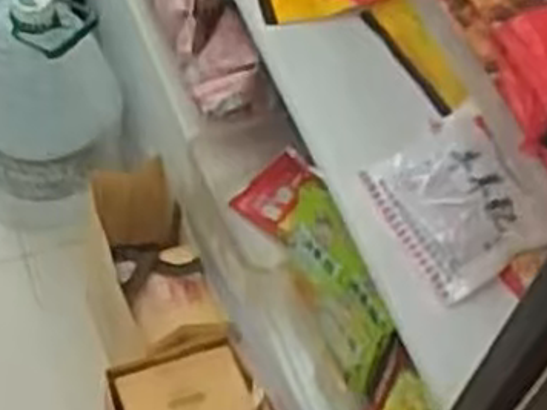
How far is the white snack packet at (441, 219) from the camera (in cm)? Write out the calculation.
Edge pixels: (413, 143), (499, 273)
Physical size: about 14.4 cm
Size in pixels = sqrt((499 - 413)^2 + (273 - 143)^2) = 156 px
Focal length: about 1150 px
Distance from the camera = focal length * physical size / size in pixels = 1150 * 14.4 / 156 = 106.2 cm
